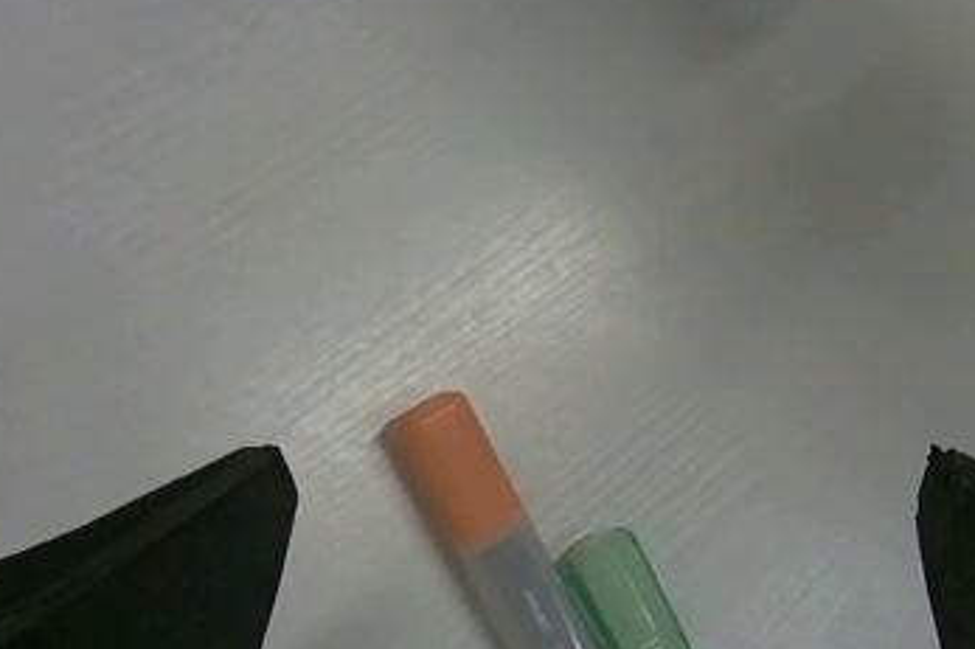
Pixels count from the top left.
Swiping on a touchscreen showing this image from the green highlighter near [611, 580] straight over to the orange highlighter near [442, 450], would the swipe go right or left? Return JSON. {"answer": "left"}
Once the picture is given a quarter turn to the left, is the green highlighter near [611, 580] positioned higher or lower than the orange highlighter near [442, 450]? Return JSON. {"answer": "higher"}
